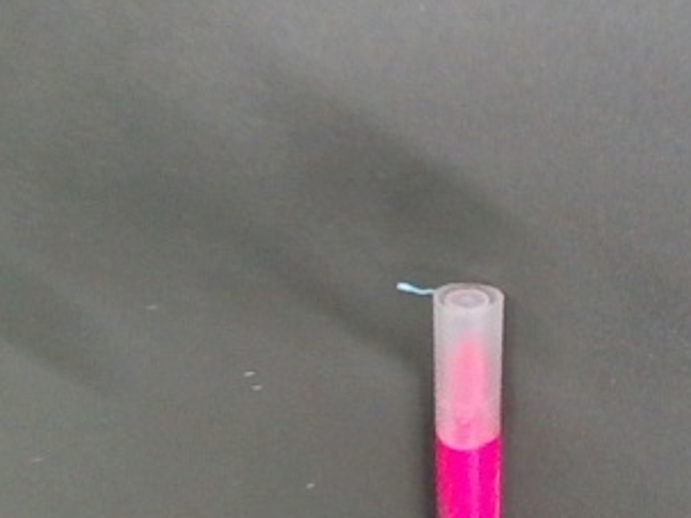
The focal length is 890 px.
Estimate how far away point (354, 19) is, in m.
0.177
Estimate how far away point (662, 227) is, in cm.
18.7
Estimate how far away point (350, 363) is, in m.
0.214
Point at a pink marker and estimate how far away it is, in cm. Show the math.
Location: (466, 309)
Edge pixels: (439, 505), (498, 505)
Span in the image = 498 - 439 = 59 px
Actual span ≈ 1.4 cm
Distance from the camera = focal length * actual span / span in the image = 890 * 1.4 / 59 = 21.1 cm
